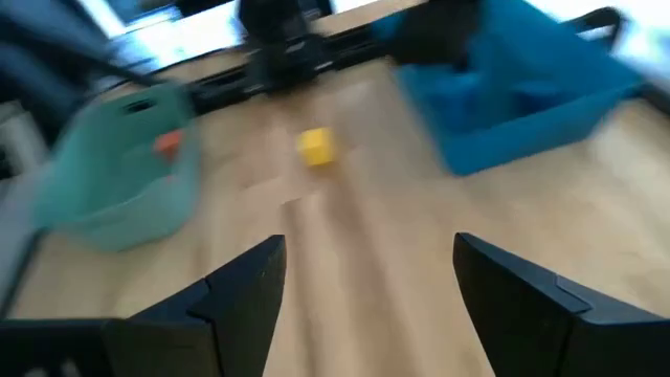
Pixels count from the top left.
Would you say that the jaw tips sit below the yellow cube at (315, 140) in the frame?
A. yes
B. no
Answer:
A
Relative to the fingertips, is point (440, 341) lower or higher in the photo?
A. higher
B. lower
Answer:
B
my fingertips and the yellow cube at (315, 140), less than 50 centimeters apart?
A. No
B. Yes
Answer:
B
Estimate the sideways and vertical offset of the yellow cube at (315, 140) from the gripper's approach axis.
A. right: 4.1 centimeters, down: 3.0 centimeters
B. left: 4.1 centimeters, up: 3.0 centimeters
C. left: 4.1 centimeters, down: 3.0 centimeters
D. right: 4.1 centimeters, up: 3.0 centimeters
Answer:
C
